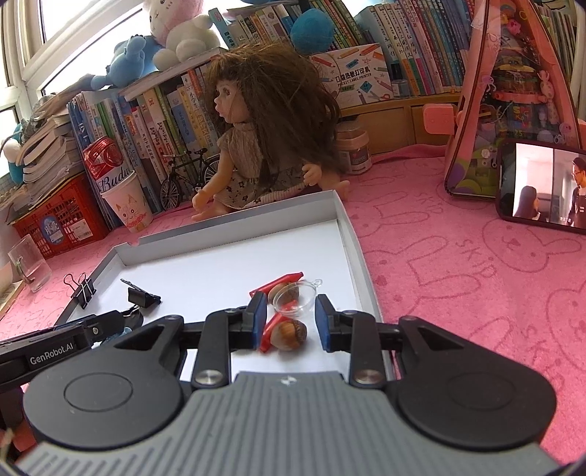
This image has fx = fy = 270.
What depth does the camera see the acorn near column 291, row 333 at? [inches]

Roughly 6.4 in

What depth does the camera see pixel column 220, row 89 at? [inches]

Roughly 12.5 in

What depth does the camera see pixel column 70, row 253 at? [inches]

Roughly 19.0 in

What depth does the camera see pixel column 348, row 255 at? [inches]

Roughly 9.0 in

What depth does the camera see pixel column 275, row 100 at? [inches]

Roughly 11.1 in

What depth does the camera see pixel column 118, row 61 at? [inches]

Roughly 15.1 in

